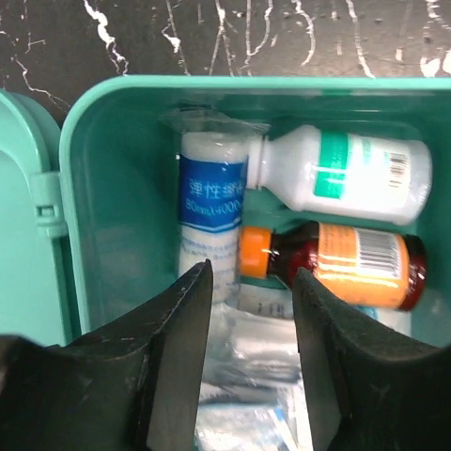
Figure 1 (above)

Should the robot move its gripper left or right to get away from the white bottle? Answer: Left
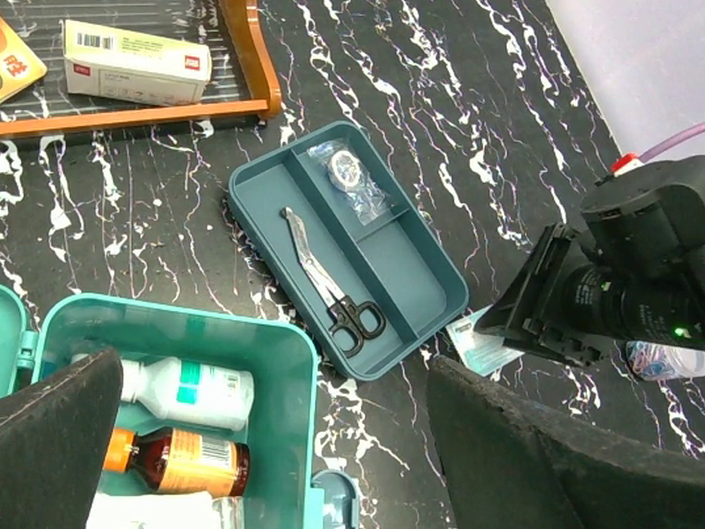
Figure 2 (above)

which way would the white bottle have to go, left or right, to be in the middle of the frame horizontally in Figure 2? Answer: Right
